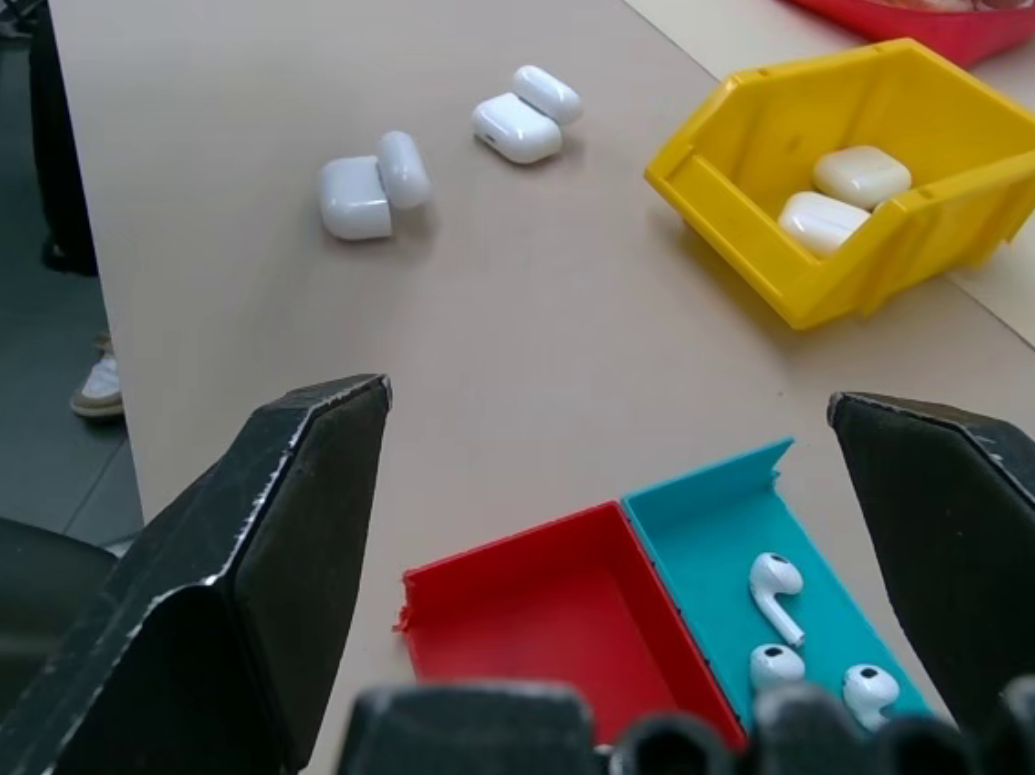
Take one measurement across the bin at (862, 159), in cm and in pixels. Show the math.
Real size ≈ 13.8 cm
Endpoints: (771, 68), (966, 263)
Size in pixels = √((966 - 771)² + (263 - 68)²) = 276 px
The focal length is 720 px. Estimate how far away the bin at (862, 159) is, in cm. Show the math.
Depth = focal length · real size / size in pixels = 720 · 13.8 / 276 = 36.0 cm
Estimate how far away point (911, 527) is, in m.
0.081
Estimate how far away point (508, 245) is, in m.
0.357
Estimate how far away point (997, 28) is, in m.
0.569
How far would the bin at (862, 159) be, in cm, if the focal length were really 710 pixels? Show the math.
Depth = focal length · real size / size in pixels = 710 · 13.8 / 276 = 35.5 cm
